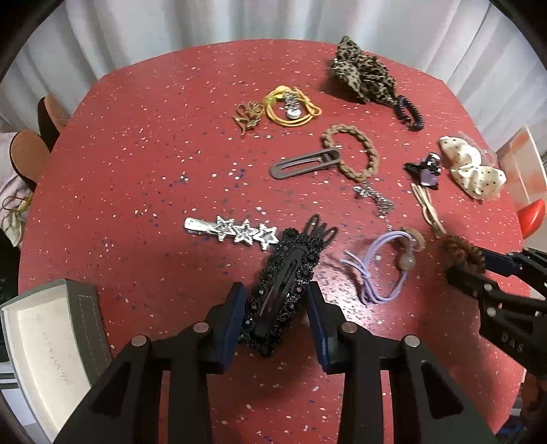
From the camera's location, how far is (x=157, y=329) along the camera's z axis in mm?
119

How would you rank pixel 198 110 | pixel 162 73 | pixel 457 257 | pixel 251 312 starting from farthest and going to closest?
pixel 162 73
pixel 198 110
pixel 457 257
pixel 251 312

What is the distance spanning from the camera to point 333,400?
0.11m

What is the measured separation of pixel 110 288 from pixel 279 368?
0.457 feet

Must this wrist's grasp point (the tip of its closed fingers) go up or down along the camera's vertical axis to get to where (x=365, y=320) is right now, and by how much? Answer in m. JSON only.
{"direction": "down", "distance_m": 0.025}

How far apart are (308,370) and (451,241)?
167 millimetres

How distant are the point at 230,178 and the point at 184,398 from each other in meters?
0.14

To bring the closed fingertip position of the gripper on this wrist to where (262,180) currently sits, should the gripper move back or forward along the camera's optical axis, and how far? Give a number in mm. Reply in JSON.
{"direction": "forward", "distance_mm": 27}

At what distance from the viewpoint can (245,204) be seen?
150 mm

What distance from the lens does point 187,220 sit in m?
0.14

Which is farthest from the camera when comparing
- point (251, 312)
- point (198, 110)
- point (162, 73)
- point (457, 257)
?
point (162, 73)

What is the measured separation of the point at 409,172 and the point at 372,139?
0.05m

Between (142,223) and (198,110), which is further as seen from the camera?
(198,110)

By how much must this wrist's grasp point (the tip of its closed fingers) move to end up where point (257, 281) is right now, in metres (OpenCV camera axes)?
(-0.011, -0.004, 0.004)

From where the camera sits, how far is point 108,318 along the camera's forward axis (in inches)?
4.61

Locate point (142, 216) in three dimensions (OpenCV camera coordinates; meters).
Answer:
(-0.106, -0.014, 0.144)

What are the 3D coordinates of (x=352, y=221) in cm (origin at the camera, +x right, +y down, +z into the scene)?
(5.7, -0.9, 15.1)

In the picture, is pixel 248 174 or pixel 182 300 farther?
pixel 248 174

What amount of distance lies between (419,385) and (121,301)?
0.18 meters

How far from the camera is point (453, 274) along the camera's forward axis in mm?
132

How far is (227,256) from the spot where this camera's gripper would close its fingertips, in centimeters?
3.8

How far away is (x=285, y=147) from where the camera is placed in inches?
6.62

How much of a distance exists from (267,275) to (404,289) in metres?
0.10

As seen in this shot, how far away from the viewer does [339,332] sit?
7.4cm

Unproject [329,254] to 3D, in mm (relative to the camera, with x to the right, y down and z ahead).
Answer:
(36, 14, 142)

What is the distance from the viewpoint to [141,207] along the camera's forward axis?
146 millimetres

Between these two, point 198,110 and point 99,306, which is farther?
point 198,110
